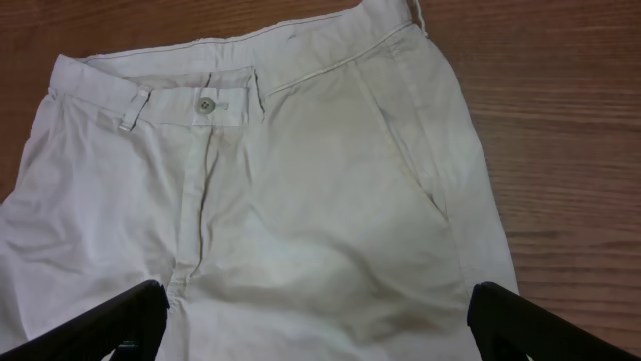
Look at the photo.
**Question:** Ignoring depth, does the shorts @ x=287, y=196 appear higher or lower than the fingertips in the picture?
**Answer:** The shorts @ x=287, y=196 is higher in the picture.

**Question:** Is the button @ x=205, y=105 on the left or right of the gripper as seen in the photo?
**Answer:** For the button @ x=205, y=105, it's left.

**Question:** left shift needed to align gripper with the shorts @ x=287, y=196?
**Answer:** yes

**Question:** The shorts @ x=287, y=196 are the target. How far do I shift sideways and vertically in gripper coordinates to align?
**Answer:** It's 2.9 cm left and 7.1 cm down in the gripper's frame.

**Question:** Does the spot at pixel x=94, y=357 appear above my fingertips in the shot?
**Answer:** No.

